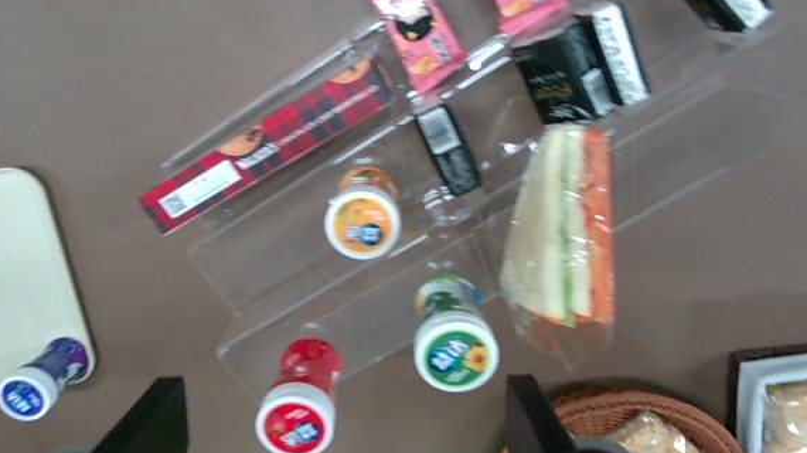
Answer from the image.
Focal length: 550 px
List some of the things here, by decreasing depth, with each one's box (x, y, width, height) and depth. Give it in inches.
- small black box: [415, 103, 66, 94]; 16.5 in
- small black box: [513, 21, 101, 102]; 15.9 in
- small black box: [575, 1, 75, 105]; 15.4 in
- plastic wrapped food: [500, 125, 114, 202]; 13.6 in

